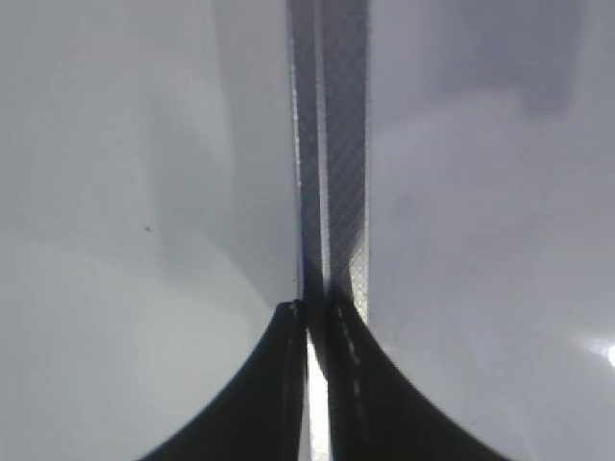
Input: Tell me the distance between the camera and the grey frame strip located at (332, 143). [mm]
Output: 100 mm
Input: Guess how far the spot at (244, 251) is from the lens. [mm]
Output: 111 mm
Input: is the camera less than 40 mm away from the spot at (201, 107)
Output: nope
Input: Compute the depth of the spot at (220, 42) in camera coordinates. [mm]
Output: 94 mm
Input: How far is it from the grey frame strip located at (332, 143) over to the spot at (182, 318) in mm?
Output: 57 mm
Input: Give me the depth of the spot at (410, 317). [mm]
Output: 117 mm
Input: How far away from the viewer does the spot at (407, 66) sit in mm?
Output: 94 mm
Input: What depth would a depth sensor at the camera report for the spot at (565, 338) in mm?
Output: 122 mm
